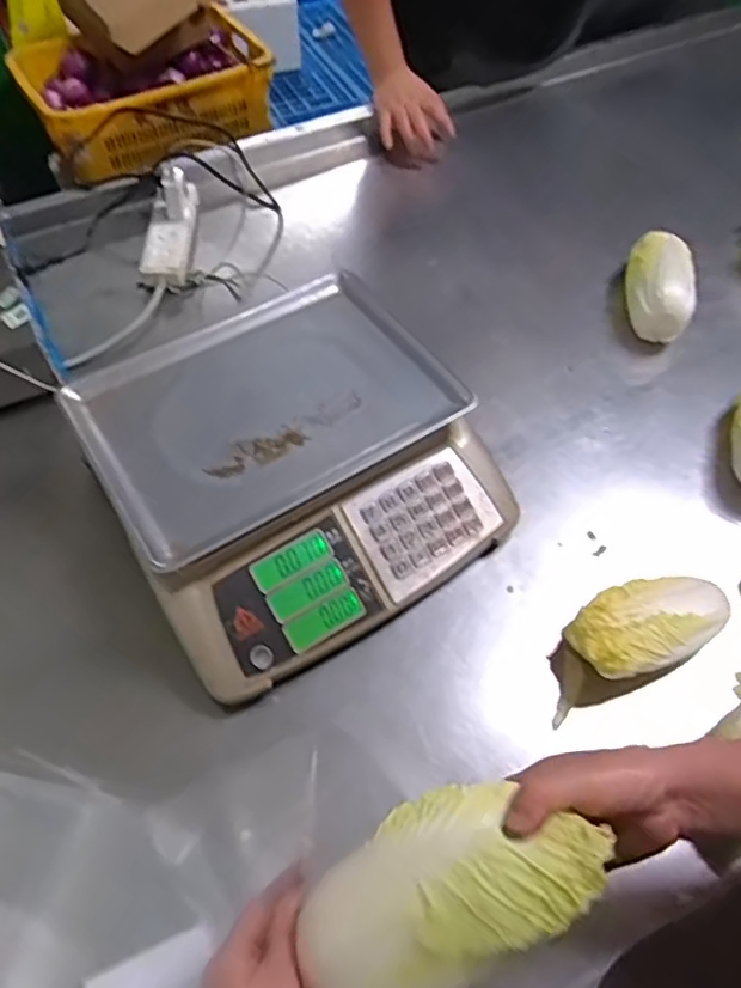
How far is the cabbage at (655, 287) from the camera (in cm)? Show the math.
Endpoints: (662, 230), (662, 345)
Actual size ≈ 14.5 cm
Apparent size = 345 − 230 = 115 px
Focal length ≈ 670 px
Distance = focal length × actual size / apparent size = 670 × 14.5 / 115 = 84.5 cm
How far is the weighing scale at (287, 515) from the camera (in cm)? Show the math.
Endpoints: (138, 563), (475, 396)
Actual size ≈ 37.1 cm
Apparent size = √((475 − 138)² + (563 − 396)²) = 376 px
Distance = focal length × actual size / apparent size = 670 × 37.1 / 376 = 66.1 cm
